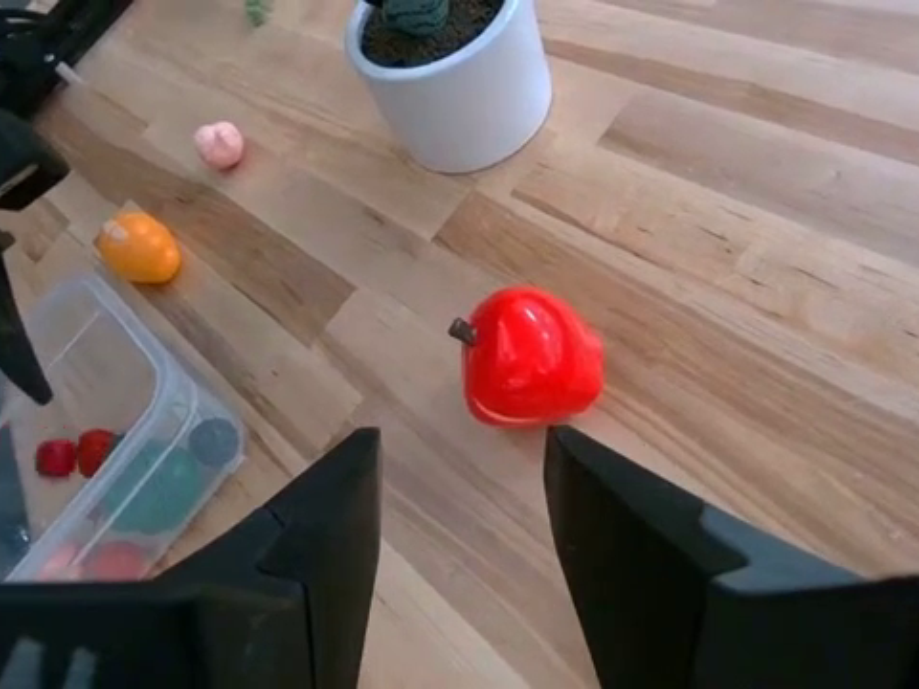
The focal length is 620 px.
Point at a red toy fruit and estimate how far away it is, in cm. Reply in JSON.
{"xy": [535, 353], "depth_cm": 24.0}
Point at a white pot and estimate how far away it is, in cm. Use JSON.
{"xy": [462, 104], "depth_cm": 30.6}
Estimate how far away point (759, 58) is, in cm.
31.1
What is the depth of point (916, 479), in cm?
21.8
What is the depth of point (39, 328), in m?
0.320
